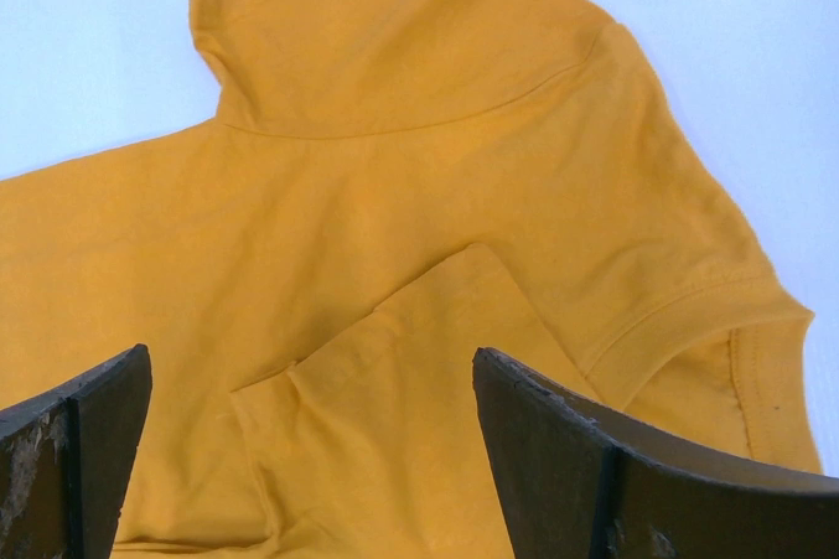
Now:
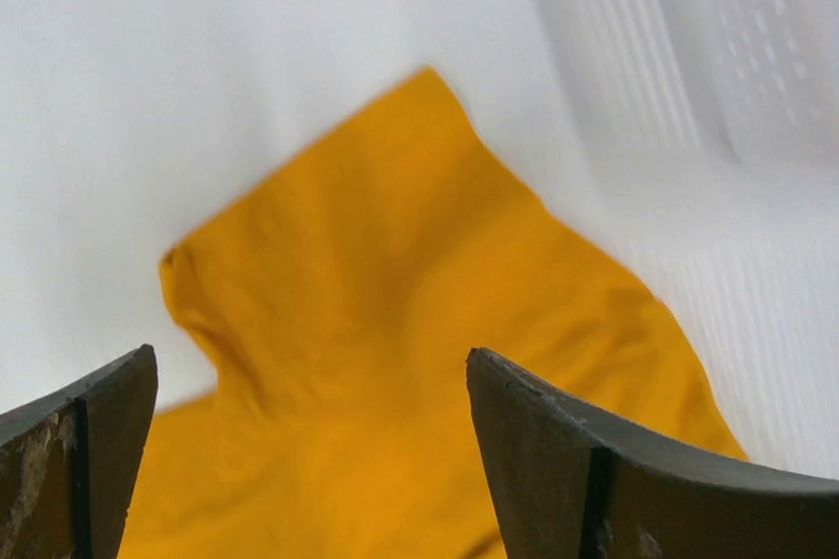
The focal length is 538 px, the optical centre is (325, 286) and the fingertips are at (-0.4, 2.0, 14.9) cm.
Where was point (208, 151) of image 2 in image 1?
out of view
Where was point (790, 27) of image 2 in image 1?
out of view
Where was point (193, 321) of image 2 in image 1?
[211, 49]
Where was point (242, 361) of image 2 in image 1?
[245, 88]
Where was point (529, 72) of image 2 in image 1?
out of view
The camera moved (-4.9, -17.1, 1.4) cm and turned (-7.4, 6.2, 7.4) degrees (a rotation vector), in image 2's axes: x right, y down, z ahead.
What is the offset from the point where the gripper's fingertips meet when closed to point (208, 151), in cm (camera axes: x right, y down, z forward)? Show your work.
Match in image 1: out of view, so can't triangulate
Depth ≈ 25.4 cm
Right of the camera = (x − centre x) × depth / focal length = (208 − 325) × 25.4 / 538 = -5.5 cm
Down from the camera = (y − centre y) × depth / focal length = (151 − 286) × 25.4 / 538 = -6.4 cm
Offset = (right, down, depth) − fingertips = (-5.5, -6.4, 25.4) − (-0.4, 2.0, 14.9) = (-5.1, -8.4, 10.5) cm
Would closing now pinch that exact spot? no
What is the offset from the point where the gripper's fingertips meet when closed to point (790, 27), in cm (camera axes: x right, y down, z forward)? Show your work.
Match in image 1: out of view, so can't triangulate
Depth ≈ 22.2 cm
Right of the camera ≈ 19.5 cm
Down from the camera ≈ -10.8 cm
Offset = (right, down, depth) − fingertips = (19.5, -10.8, 22.2) − (-0.4, 2.0, 14.9) = (19.9, -12.8, 7.3) cm
Would closing now pinch that exact spot? no
